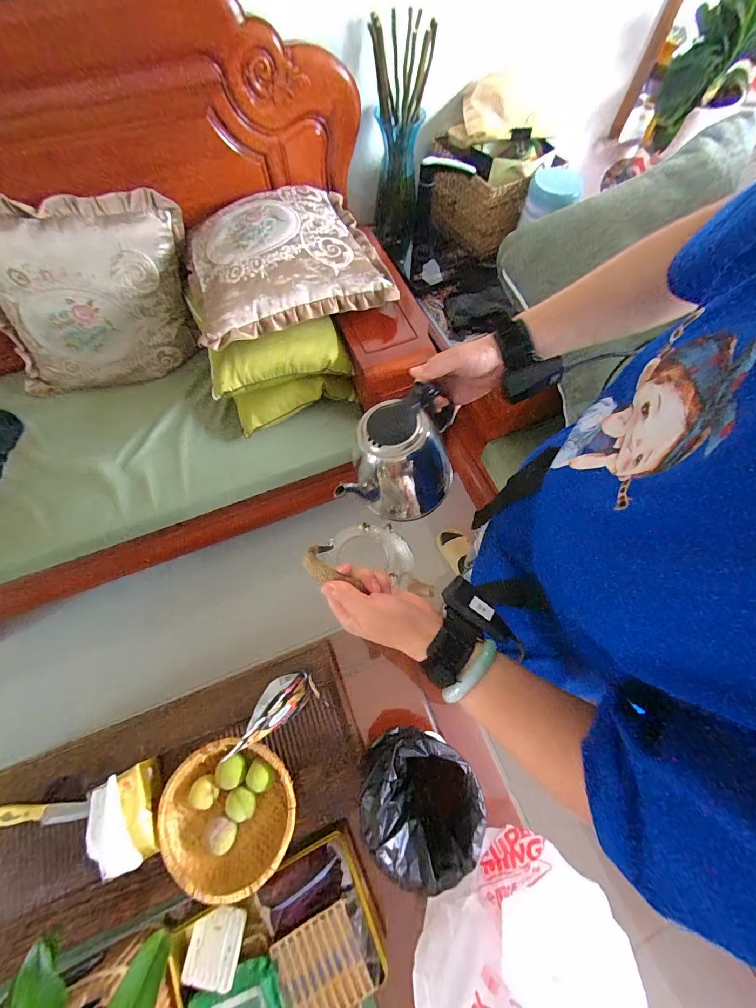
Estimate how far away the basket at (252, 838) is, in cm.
61.8
